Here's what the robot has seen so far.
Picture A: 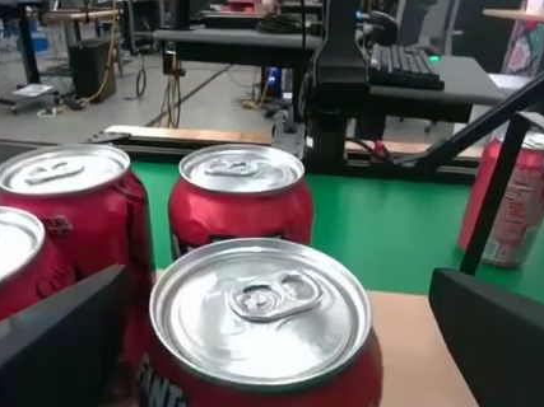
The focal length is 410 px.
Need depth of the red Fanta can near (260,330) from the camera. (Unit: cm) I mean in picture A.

around 9.2 centimeters

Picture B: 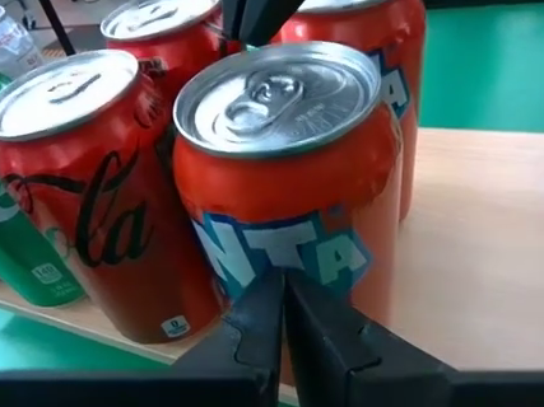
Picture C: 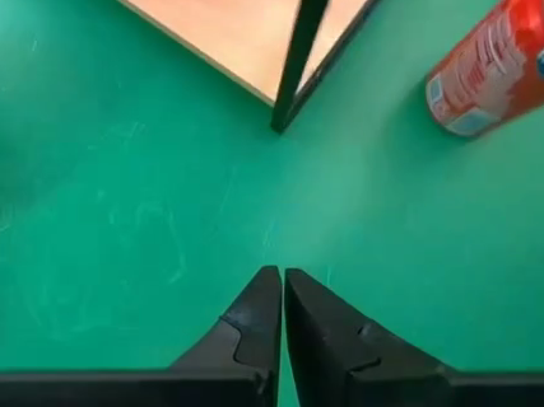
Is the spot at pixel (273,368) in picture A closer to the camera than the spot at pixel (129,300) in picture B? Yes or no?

yes

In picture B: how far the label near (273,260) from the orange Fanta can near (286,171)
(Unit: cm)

around 2.5 centimeters

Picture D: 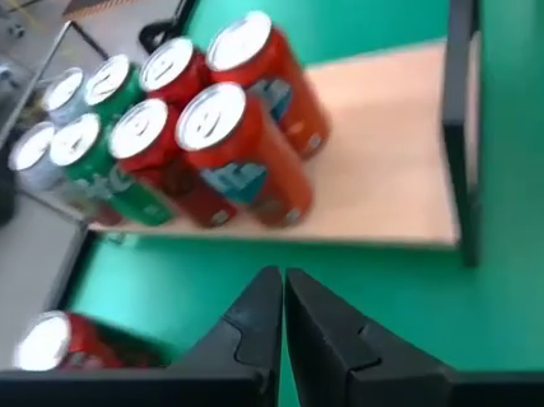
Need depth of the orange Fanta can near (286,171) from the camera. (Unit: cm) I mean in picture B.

around 9.3 centimeters

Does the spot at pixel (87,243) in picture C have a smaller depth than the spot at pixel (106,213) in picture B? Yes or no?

no

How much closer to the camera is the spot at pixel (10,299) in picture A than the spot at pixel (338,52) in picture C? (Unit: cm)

21.5 centimeters

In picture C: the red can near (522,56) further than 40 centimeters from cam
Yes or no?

no

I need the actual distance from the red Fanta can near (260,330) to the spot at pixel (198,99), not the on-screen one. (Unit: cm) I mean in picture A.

around 409.0 centimeters

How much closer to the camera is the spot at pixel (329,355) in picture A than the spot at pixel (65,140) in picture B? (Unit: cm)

3.1 centimeters

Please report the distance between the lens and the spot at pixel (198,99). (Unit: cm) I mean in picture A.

around 398.4 centimeters

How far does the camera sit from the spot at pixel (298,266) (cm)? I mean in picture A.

around 11.3 centimeters

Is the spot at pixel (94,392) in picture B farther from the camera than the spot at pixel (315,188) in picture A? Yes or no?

no

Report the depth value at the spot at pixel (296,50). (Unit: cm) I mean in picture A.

around 91.5 centimeters

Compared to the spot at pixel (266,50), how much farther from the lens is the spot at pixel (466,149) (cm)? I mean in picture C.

around 5.6 centimeters

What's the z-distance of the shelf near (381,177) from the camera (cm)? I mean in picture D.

around 34.1 centimeters

